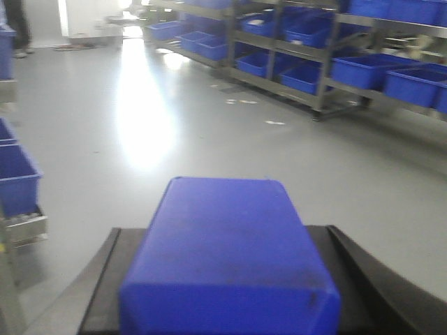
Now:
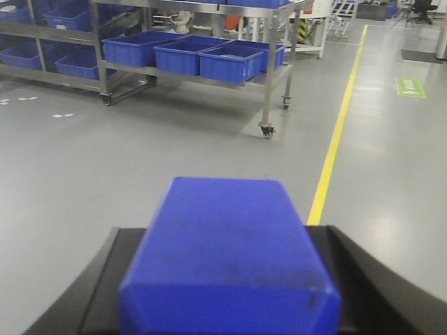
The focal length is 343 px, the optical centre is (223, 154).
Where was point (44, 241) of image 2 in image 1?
[140, 215]
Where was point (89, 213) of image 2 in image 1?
hidden
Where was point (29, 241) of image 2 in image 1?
[128, 212]
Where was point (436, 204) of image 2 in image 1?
out of view
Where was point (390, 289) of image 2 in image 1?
on the gripper
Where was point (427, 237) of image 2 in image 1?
out of view
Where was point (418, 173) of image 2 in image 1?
out of view
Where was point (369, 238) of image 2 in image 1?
out of view
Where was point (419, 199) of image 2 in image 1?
out of view
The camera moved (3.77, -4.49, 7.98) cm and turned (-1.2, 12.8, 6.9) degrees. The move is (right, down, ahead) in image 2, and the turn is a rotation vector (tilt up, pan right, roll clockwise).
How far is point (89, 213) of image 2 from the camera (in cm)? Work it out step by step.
Same point in image 1: hidden, so can't triangulate
Depth ≈ 173.4 cm
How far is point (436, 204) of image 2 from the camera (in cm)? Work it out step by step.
Same point in image 1: out of view, so can't triangulate
Depth ≈ 176.4 cm
